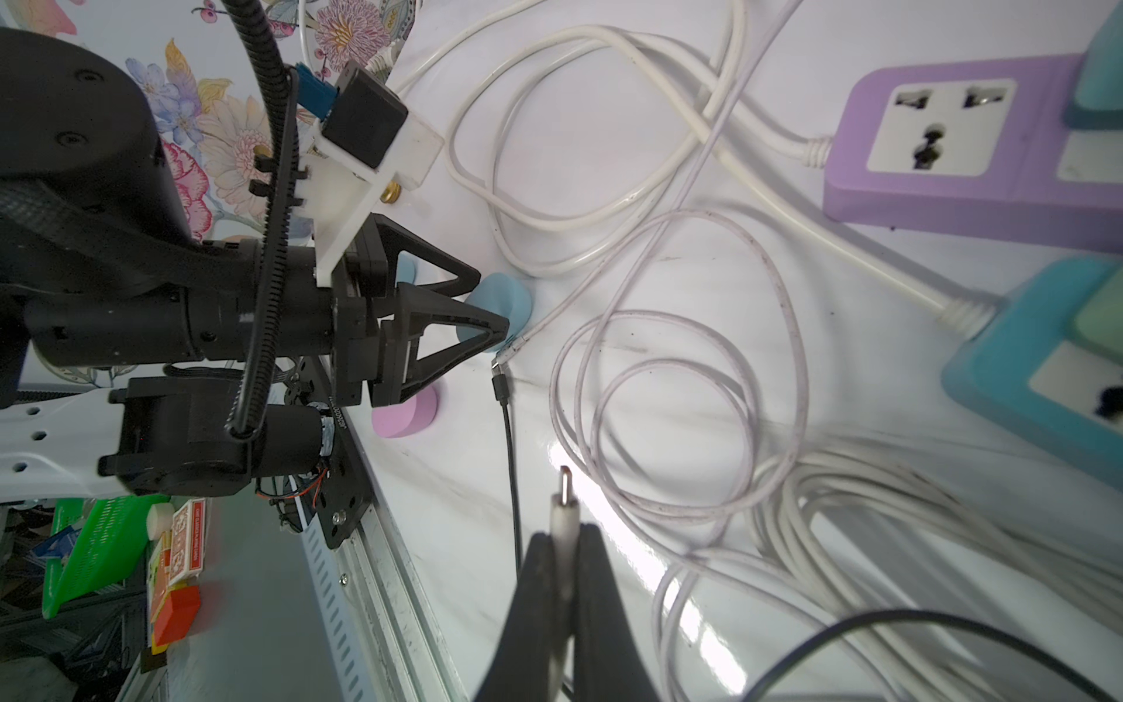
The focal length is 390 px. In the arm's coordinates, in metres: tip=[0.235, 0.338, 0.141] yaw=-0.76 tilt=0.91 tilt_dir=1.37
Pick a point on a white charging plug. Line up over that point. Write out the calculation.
White charging plug: pixel (562, 504)
Going straight down, the gripper lands at: (681, 511)
Offset right in the image ≈ 0.008 m (measured in the arm's xy plane; from this camera angle, the point appears left of the landing spot)
Offset up in the image ≈ 0.013 m
Image right, in the arm's axes = (cos(yaw), sin(yaw)) = (cos(-0.76), sin(-0.76)) = (0.725, -0.689)
Image up, in the arm's axes = (-sin(yaw), cos(yaw)) = (0.689, 0.725)
Move = offset right × image right + offset up × image up = 0.008 × (0.725, -0.689) + 0.013 × (0.689, 0.725) = (0.015, 0.004) m
Target = tip + move = (0.235, 0.338) + (0.015, 0.004) = (0.250, 0.342) m
Length of the move = √(0.015² + 0.004²) = 0.016 m
Lined up before moving (within 0.02 m)? 0.016 < 0.02, so yes
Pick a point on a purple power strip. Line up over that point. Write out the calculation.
Purple power strip: pixel (948, 151)
Going straight down, the gripper lands at: (681, 511)
Offset right in the image ≈ 0.109 m
Offset up in the image ≈ 0.122 m
Image right, in the arm's axes = (cos(yaw), sin(yaw)) = (cos(-0.76), sin(-0.76)) = (0.725, -0.689)
Image up, in the arm's axes = (-sin(yaw), cos(yaw)) = (0.689, 0.725)
Move = offset right × image right + offset up × image up = 0.109 × (0.725, -0.689) + 0.122 × (0.689, 0.725) = (0.163, 0.013) m
Target = tip + move = (0.235, 0.338) + (0.163, 0.013) = (0.398, 0.351) m
Length of the move = √(0.163² + 0.013²) = 0.164 m
Lined up before moving (within 0.02 m)? 0.164 ≥ 0.02, so no
